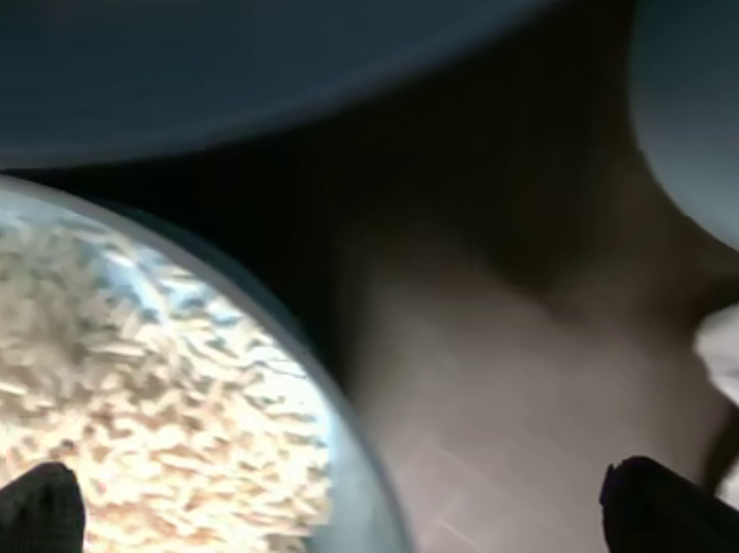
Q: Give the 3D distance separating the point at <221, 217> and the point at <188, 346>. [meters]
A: 0.023 m
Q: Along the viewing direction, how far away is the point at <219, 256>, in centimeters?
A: 11.9 cm
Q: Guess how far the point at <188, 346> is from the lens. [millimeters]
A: 116 mm
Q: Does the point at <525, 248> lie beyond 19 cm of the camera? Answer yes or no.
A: No
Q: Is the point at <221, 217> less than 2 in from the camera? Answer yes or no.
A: No
